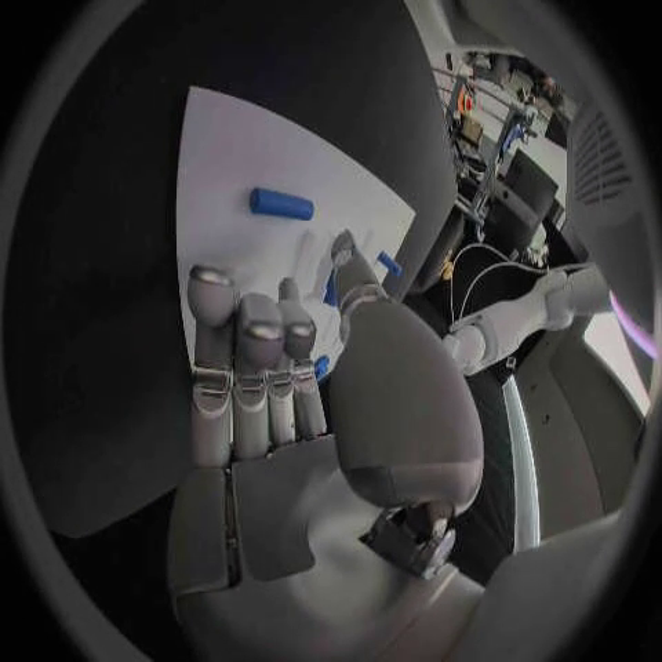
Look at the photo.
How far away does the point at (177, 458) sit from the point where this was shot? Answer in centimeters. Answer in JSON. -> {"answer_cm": 20.0}
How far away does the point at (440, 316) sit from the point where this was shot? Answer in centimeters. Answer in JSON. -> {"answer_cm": 261.3}
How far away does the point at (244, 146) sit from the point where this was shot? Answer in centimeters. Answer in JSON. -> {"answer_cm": 8.6}
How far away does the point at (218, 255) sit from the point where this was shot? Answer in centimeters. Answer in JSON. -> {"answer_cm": 11.7}
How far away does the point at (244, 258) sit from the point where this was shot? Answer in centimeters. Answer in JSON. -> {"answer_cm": 13.5}
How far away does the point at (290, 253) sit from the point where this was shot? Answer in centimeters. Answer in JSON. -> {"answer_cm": 16.7}
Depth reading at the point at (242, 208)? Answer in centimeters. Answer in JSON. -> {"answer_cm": 11.0}
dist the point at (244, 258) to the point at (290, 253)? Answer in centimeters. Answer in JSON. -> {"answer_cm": 4.6}
